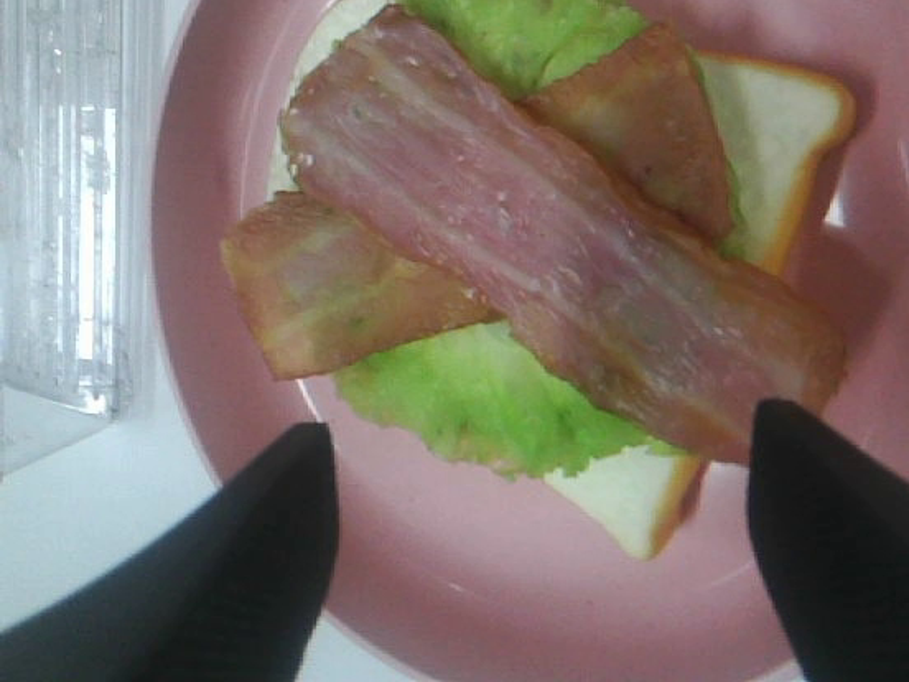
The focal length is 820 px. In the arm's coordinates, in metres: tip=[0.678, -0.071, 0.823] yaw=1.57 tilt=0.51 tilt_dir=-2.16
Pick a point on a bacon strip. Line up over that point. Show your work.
Bacon strip: pixel (675, 335)
Where the gripper would land: (621, 396)
Gap right in the image ~ 0.011 m
Gap up in the image ~ 0.014 m
Image right, in the arm's axes = (cos(yaw), sin(yaw)) = (cos(1.57), sin(1.57)) = (0.001, 1.000)
Image up, in the arm's axes = (-sin(yaw), cos(yaw)) = (-1.000, 0.001)
Move = gap right * image right + gap up * image up = 0.011 * (0.001, 1.000) + 0.014 * (-1.000, 0.001) = (-0.014, 0.011) m
Target = tip + move = (0.678, -0.071) + (-0.014, 0.011) = (0.664, -0.060) m
Length of the move = sqrt((-0.014)**2 + 0.011**2) = 0.018 m
Lined up already (within 0.02 m)? 0.018 < 0.02, so yes
